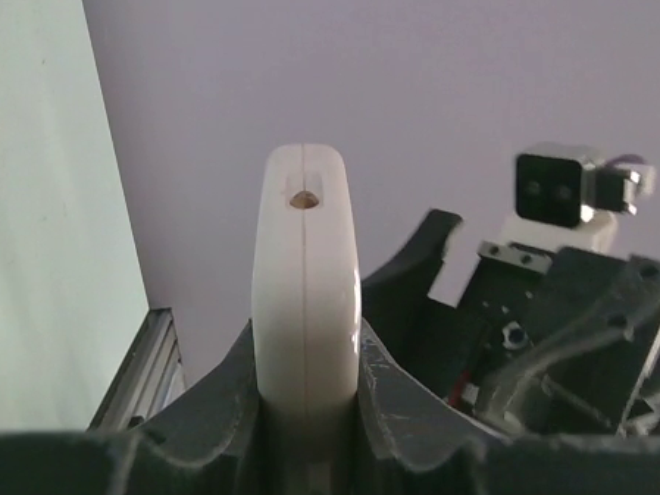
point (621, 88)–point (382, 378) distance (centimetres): 69.9
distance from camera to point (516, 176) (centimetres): 33.1
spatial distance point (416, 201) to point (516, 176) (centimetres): 39.9
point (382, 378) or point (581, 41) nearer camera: point (382, 378)
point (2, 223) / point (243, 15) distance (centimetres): 38.7
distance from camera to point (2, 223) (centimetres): 36.8
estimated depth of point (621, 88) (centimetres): 68.5
